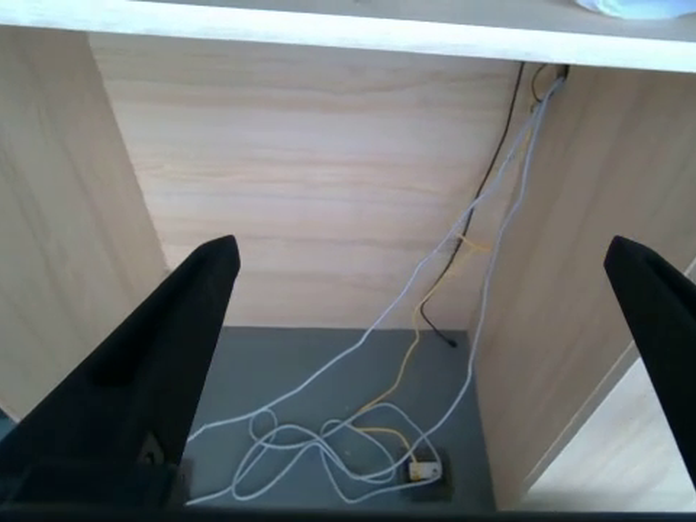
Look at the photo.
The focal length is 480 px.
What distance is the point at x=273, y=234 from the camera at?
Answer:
43 in.
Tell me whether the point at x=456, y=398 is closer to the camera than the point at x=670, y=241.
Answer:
No.
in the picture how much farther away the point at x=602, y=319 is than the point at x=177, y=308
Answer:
20 in.
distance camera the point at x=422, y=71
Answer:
32 in.
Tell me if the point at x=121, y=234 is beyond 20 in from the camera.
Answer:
Yes.
